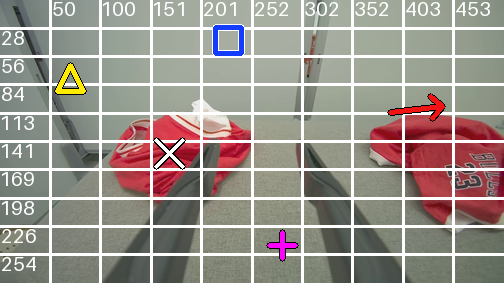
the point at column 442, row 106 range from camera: 78.6 cm
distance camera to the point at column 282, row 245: 20.8 cm
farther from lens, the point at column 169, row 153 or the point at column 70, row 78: the point at column 70, row 78
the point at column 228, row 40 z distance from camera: 66.2 cm
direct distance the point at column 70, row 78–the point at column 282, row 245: 95.0 cm
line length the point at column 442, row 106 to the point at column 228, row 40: 93.2 cm
